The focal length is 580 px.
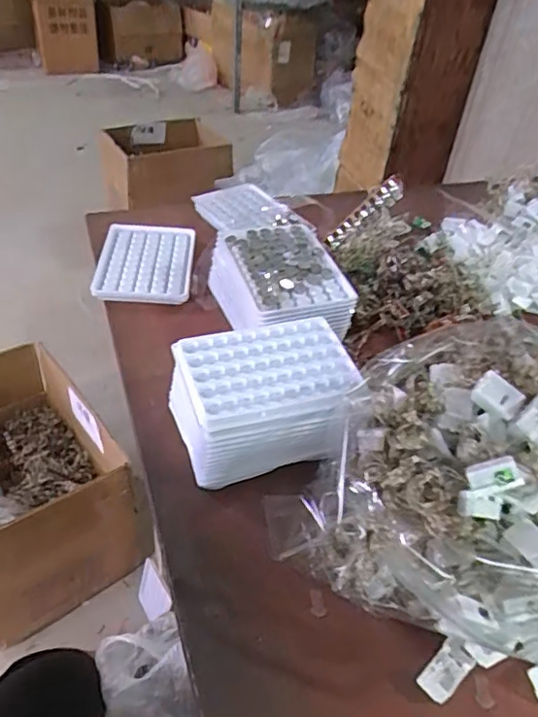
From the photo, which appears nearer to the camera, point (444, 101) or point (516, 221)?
point (516, 221)

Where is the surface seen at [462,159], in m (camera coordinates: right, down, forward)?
(0.452, -0.463, 1.345)

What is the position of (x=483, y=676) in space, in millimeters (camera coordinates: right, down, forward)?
(127, 189, 342)

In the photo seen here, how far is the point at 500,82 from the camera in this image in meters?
1.21

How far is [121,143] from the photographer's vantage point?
205.7 cm

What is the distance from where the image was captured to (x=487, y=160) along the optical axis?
1.27 meters

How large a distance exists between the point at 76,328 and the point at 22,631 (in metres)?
0.92

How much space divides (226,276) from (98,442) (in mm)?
657

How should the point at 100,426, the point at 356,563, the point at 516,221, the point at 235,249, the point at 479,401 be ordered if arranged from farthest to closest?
the point at 100,426 > the point at 516,221 > the point at 235,249 > the point at 479,401 > the point at 356,563

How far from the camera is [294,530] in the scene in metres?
0.40

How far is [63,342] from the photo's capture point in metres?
1.74

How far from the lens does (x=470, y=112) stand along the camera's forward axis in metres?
1.32

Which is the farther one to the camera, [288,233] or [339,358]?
[288,233]

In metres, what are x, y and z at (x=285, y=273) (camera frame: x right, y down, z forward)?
(0.015, -0.078, 0.528)

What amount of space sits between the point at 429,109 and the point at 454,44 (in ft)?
0.48

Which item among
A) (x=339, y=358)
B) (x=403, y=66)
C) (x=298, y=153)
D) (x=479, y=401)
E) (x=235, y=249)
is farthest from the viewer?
(x=298, y=153)

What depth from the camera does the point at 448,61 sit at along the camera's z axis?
1.25m

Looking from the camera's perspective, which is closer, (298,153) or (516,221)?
(516,221)

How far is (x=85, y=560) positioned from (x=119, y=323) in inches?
23.59

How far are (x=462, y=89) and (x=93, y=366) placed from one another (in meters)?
1.18

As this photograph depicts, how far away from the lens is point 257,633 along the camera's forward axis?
0.35 m

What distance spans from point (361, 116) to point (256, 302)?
121.1cm

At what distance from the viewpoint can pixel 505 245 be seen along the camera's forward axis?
2.284 ft
